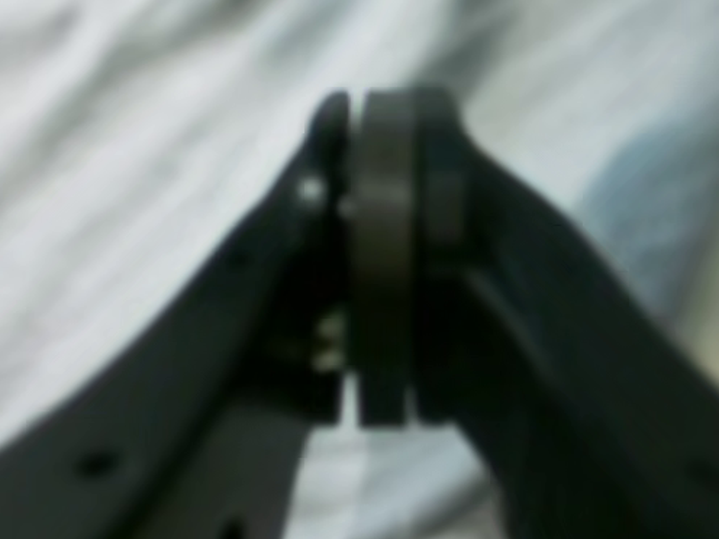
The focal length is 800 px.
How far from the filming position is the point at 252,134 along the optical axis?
17.7cm

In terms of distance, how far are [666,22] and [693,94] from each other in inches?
0.56

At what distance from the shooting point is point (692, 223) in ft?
0.460

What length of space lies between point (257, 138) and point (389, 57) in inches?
1.42

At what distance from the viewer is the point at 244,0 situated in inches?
6.89

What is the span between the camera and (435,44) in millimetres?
157

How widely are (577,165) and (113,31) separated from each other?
0.382 ft

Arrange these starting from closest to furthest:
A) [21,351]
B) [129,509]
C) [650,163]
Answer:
1. [129,509]
2. [650,163]
3. [21,351]

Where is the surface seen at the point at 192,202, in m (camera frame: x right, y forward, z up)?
(-0.039, 0.186, 0.016)

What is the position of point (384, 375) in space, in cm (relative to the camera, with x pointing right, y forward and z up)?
(0.3, 9.9, -1.3)

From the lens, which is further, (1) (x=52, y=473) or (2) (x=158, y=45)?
(2) (x=158, y=45)

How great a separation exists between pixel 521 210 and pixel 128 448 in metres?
0.051

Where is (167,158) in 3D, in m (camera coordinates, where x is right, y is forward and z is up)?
(-0.045, 0.188, 0.027)

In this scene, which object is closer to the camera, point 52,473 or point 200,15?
point 52,473

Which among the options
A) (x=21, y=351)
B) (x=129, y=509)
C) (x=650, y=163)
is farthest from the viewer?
(x=21, y=351)

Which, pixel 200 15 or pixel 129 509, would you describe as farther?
pixel 200 15

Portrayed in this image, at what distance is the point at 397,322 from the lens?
0.095 metres

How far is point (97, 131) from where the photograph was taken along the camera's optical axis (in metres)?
0.196

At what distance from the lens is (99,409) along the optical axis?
0.222 ft

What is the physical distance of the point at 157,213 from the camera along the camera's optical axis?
0.624 ft

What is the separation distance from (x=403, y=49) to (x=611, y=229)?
0.055 m

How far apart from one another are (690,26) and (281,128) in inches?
3.38

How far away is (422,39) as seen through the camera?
15.8 centimetres
